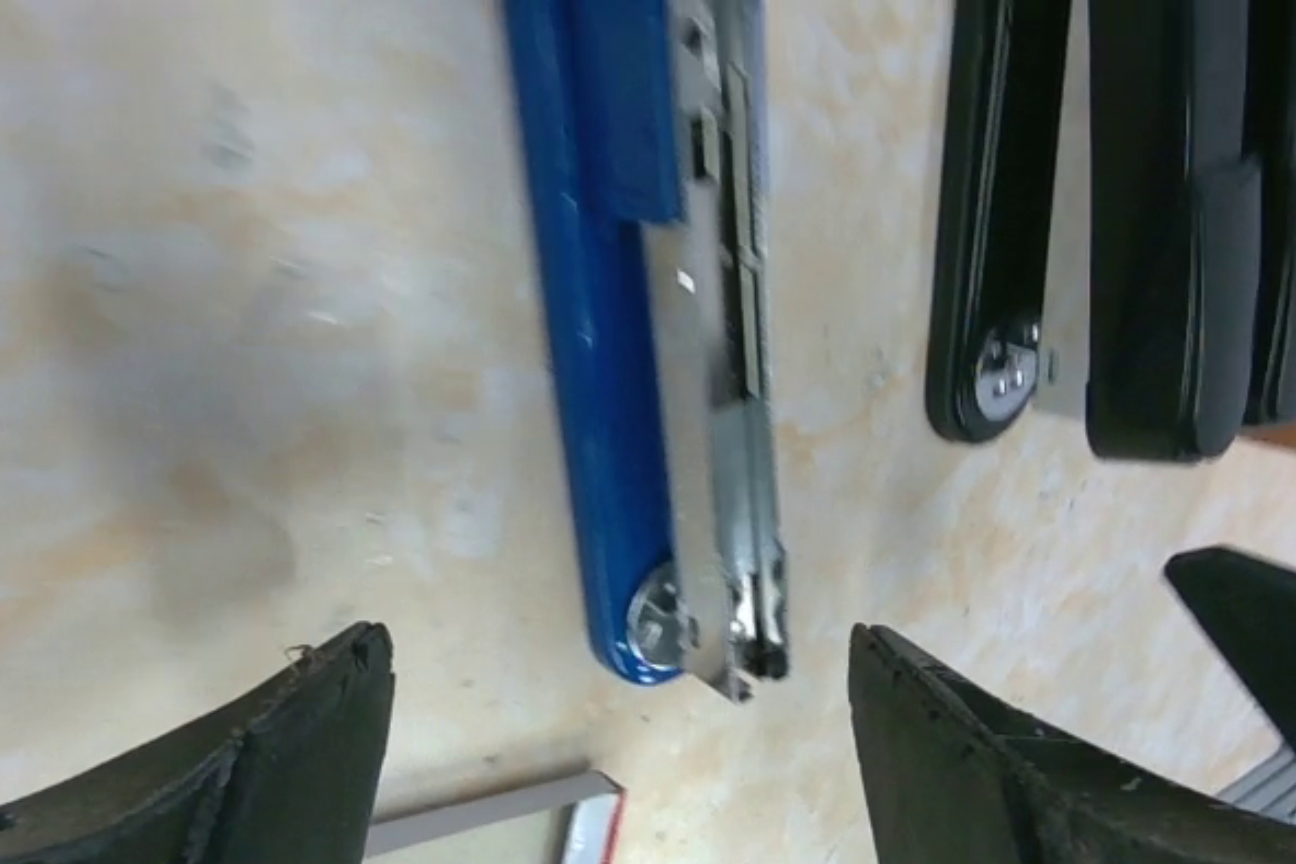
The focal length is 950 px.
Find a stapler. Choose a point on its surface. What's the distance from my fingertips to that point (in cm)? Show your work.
Where the fingertips would meet: at (618, 650), depth ≈ 14.9 cm
Stapler: at (639, 71), depth ≈ 13.9 cm
Ahead = object depth - fingertip depth = 13.9 - 14.9 = -1.0 cm
Right of the fingertips ≈ 0.3 cm
Down from the fingertips ≈ -8.7 cm
Distance = sqrt(ahead^2 + right^2 + down^2) = sqrt((-1.0)^2 + 0.3^2 + (-8.7)^2) = 8.8 cm
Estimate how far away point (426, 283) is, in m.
0.155
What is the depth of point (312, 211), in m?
0.141
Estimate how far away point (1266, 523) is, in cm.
42.2
